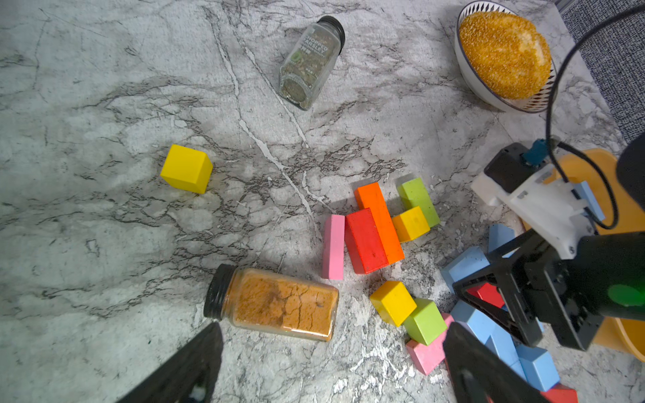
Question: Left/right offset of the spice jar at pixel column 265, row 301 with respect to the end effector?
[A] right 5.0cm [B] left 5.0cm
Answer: B

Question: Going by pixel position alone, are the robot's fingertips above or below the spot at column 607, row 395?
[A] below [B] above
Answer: B

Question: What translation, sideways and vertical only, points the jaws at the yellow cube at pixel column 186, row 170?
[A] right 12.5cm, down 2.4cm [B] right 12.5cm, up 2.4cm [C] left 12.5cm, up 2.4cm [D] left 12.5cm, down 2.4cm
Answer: C

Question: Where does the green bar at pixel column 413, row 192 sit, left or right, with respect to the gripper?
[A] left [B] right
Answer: B

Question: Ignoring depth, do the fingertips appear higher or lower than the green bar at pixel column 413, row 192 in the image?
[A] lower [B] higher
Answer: A

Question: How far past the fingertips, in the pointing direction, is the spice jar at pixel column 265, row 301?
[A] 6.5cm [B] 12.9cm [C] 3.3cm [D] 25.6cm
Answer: A

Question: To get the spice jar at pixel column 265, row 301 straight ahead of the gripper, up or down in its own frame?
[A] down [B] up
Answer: A

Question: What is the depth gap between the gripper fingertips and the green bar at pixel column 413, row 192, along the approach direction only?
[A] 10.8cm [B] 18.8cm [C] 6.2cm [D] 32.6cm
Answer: B

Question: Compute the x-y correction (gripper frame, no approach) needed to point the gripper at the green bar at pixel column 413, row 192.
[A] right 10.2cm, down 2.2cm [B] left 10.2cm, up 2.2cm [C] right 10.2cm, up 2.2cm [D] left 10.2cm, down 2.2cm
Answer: A

